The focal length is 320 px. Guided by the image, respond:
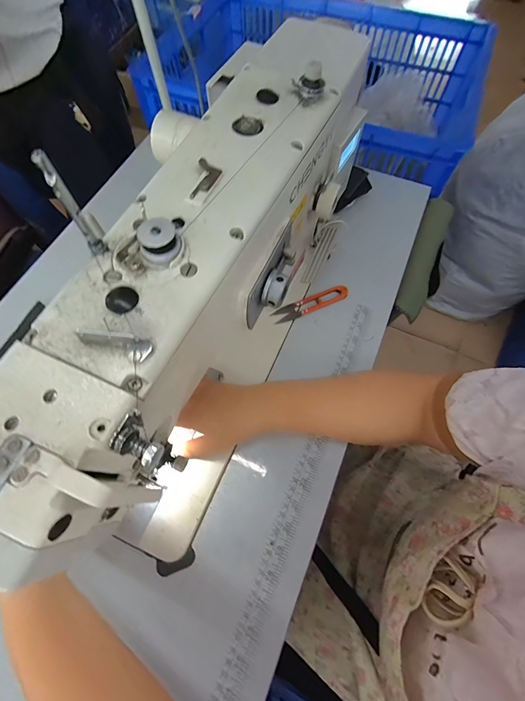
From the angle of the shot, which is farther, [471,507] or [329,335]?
[329,335]

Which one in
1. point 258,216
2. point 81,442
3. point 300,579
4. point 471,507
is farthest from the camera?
point 300,579

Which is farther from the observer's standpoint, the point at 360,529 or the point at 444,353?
the point at 444,353

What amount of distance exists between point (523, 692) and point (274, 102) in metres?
0.449

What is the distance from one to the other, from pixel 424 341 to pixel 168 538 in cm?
121.9

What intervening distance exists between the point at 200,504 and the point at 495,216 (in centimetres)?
119.2

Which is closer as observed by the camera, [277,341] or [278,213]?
[278,213]

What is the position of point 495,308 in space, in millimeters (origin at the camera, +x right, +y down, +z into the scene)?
(903, -162, 1243)

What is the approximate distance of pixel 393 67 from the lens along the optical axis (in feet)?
2.595

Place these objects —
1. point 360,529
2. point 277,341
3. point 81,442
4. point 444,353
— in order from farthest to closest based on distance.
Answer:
point 444,353, point 360,529, point 277,341, point 81,442

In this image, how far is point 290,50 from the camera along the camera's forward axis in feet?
1.173

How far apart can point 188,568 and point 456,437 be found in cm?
31.1

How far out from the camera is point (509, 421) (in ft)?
0.865

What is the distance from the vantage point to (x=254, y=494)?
14.70 inches

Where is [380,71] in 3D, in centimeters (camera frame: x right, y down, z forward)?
(29.6, -69.8, 80.4)

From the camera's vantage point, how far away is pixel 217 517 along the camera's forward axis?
36.1 centimetres

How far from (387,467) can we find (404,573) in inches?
10.45

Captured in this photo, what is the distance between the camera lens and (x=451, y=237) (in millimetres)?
1111

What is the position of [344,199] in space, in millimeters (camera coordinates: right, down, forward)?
(129, -237, 505)

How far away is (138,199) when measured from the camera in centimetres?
25.2

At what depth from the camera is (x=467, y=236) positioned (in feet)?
3.530

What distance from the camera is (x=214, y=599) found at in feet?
1.094

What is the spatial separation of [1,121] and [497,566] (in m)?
0.955
